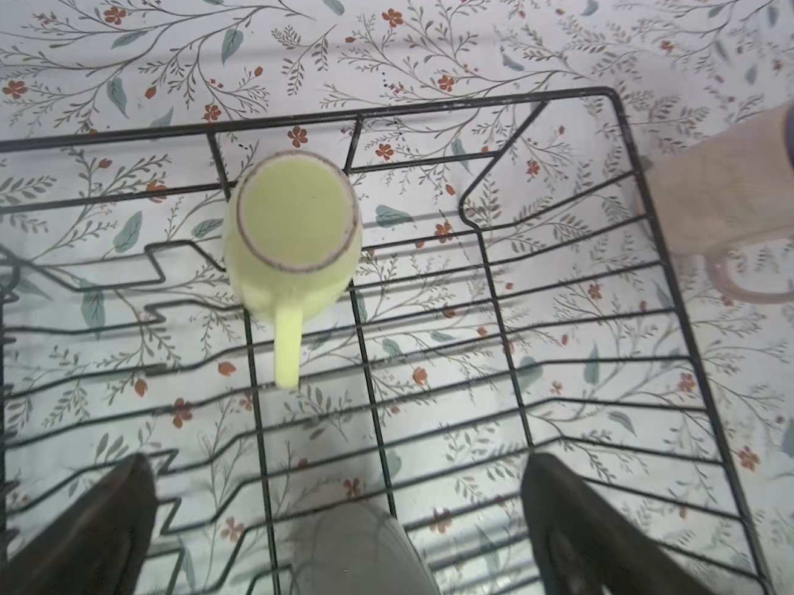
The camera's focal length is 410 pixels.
Compute the distance from the fingertips to the pink mug located at 784,177.
34.2 cm

what is distance of the yellow-green mug located at 292,212 to the camera
18.2 cm

Looking at the image, how far left or right of the fingertips is the yellow-green mug located at 292,212?
left by 2.6 cm

Tell me whether the yellow-green mug located at 292,212 is above or below the gripper axis in the wrist view, and how far.
up by 1.8 cm

